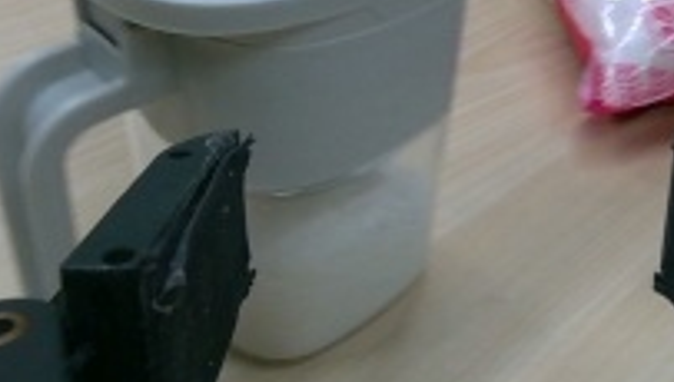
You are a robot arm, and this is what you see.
### depth check: point x=503, y=51 vs the jug located at x=270, y=61, which is farther
Tell me briefly.
Point x=503, y=51, by depth.

### Need depth of point x=356, y=293 from the camera. (Unit: centimetres) Tell me briefly.
It's roughly 23.4 centimeters from the lens.

### I want the one farther from the camera, point x=31, y=4 or point x=297, y=327. Tell me briefly.
point x=31, y=4

### Tell me the distance from the viewpoint to point x=433, y=247. (Unit: centimetres) Tell me briefly.
Looks like 26.7 centimeters.

### Along the viewing direction, how far away is point x=200, y=167 in centimetres? Tell me briefly.
I'd say 9.1 centimeters.

### What depth does the camera see point x=390, y=320 at in centimetres? Tell me briefly.
About 24.6 centimeters.

